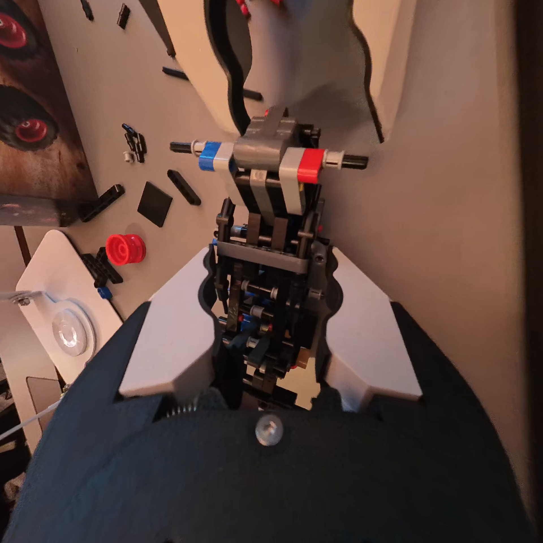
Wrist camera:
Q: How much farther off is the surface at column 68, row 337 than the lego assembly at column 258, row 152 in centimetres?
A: My estimate is 19.3 cm.
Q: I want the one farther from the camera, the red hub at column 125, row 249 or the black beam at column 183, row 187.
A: That would be the red hub.
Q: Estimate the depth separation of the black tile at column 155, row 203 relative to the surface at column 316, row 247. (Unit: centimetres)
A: Approximately 9.1 cm.
